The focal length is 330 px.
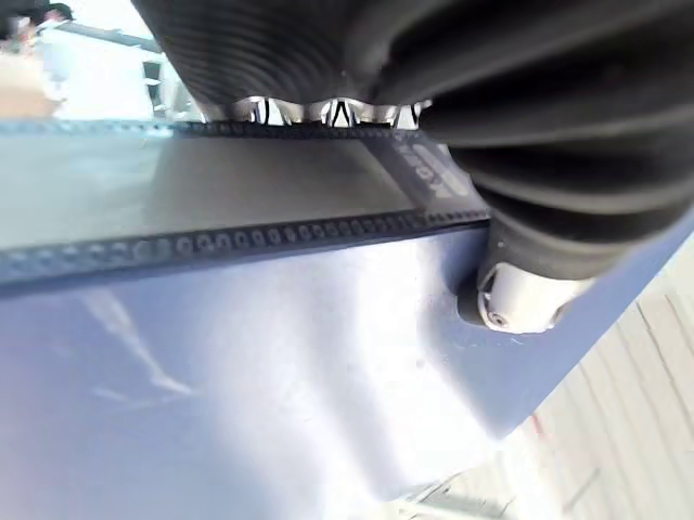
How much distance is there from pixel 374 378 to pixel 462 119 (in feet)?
0.246

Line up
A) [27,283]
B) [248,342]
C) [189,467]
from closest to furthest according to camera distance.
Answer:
1. [27,283]
2. [248,342]
3. [189,467]

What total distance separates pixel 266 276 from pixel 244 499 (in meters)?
0.106

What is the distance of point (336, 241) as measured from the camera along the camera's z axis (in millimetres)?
66

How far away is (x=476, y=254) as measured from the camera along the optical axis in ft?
0.272

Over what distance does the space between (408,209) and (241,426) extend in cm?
7.4

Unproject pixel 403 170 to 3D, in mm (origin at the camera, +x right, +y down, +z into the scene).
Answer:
(13, -27, 88)

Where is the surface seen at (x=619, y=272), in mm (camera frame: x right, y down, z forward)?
(99, 1, 125)

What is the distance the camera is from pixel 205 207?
6.5 cm

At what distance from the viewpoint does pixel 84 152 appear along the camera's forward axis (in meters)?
0.066

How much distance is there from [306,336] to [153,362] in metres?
0.031

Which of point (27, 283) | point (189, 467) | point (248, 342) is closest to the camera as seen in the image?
point (27, 283)

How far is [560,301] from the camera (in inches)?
3.04

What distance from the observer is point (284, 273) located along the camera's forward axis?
0.209 ft

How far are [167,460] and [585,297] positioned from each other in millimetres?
147

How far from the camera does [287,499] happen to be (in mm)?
137

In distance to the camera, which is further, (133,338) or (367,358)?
(367,358)

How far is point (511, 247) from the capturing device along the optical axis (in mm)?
71

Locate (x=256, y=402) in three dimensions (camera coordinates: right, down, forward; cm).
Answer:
(-2.7, 3.5, 8.7)

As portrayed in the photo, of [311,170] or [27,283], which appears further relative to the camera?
[311,170]

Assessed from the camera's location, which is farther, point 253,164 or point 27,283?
point 253,164

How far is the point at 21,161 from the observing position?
61 mm

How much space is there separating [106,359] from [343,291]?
47 mm
